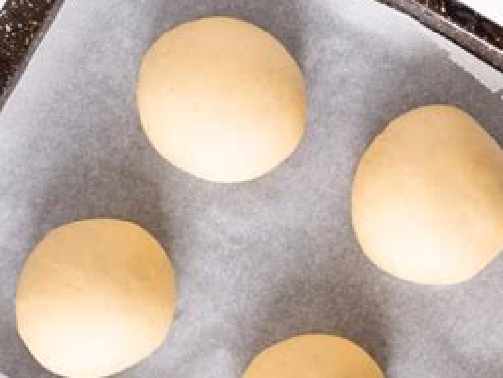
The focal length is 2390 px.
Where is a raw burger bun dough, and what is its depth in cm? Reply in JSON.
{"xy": [433, 197], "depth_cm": 113.6}
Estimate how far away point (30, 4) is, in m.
1.149
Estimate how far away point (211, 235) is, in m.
1.182
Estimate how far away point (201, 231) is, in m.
1.182
